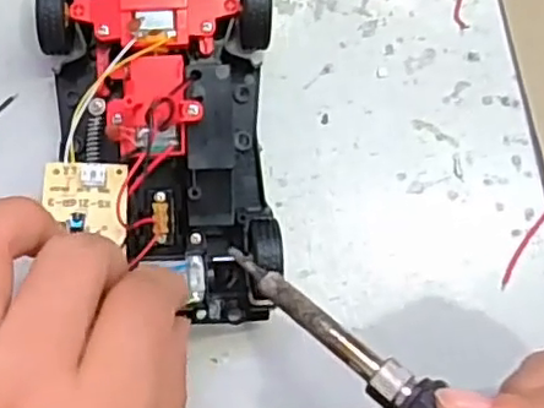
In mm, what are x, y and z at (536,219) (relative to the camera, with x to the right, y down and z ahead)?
(100, 5, 299)

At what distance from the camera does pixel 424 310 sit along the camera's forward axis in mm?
296

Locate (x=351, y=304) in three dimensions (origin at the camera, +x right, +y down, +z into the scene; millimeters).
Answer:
(29, 38, 293)

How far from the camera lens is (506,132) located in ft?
0.983

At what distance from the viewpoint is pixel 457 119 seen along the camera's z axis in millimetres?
298

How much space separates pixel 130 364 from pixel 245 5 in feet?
0.457

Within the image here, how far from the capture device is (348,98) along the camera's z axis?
11.52 inches

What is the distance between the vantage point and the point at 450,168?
0.298 m

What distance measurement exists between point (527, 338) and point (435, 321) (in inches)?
1.36

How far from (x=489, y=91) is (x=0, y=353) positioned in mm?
212

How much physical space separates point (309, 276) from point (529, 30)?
0.428 ft

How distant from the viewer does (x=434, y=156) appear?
11.72 inches

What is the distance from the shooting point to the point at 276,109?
29.0 centimetres

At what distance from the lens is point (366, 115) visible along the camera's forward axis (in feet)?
0.961

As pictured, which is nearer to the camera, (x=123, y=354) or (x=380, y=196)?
(x=123, y=354)

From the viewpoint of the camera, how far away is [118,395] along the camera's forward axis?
0.175 meters

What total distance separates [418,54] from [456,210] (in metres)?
0.063

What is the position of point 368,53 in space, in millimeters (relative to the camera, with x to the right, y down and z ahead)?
(37, -60, 294)
